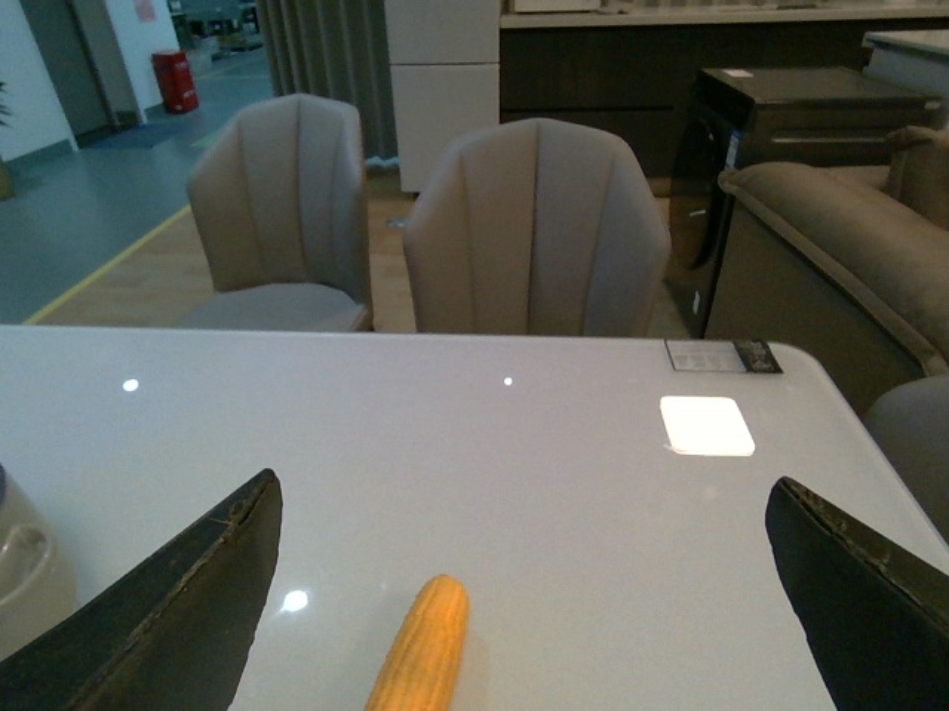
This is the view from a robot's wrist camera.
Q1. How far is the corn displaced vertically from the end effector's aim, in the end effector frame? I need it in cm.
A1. down 27.3 cm

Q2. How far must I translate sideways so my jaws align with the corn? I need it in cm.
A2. left 4.1 cm

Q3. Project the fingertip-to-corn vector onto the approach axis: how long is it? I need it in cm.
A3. 15.7 cm

